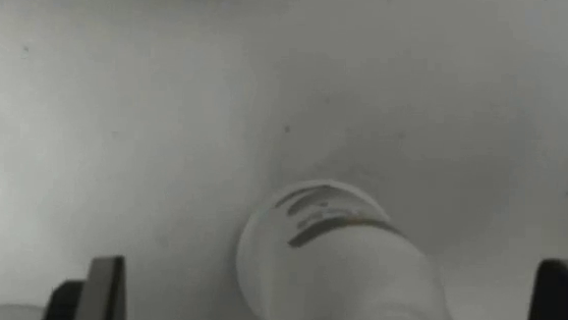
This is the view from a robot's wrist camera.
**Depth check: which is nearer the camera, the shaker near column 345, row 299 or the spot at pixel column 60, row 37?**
shaker near column 345, row 299

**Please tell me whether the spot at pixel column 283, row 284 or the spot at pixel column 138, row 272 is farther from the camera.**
spot at pixel column 138, row 272

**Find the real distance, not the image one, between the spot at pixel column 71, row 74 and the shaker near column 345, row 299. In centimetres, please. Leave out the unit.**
10.6

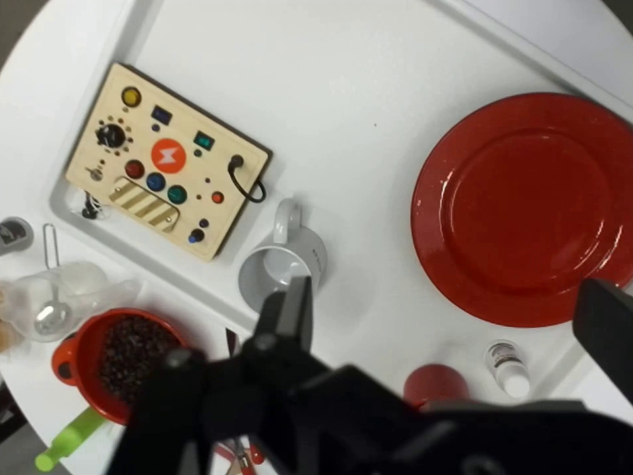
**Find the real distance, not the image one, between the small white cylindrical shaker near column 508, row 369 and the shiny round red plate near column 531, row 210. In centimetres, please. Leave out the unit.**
18.0

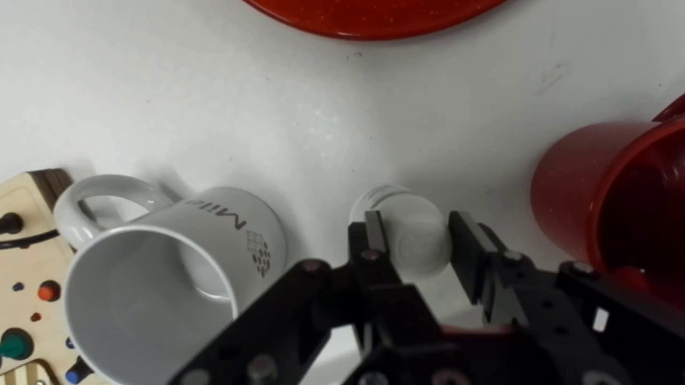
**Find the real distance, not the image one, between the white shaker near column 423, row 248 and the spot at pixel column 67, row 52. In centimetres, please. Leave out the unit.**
26.9

